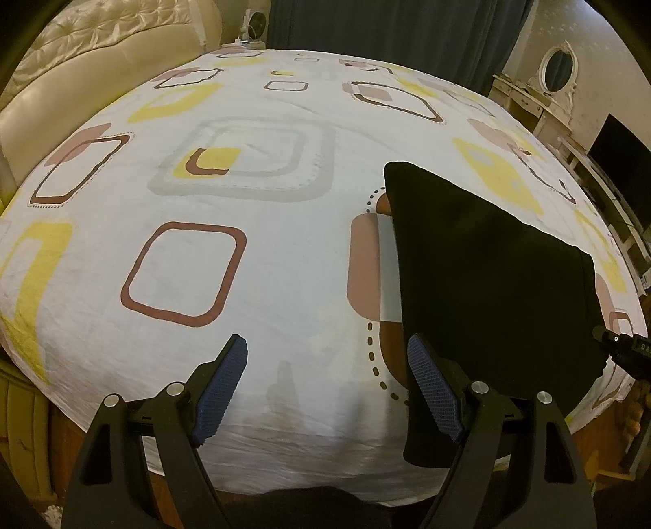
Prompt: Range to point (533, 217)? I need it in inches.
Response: around 12.6 inches

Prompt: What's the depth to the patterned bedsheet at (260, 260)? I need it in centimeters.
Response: around 20.0 centimeters

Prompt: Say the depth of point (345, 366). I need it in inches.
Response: around 6.4 inches

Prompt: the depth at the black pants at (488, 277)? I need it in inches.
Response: around 5.6 inches

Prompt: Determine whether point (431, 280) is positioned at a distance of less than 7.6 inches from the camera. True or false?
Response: true

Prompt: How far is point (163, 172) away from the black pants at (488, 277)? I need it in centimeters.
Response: around 36.8 centimeters

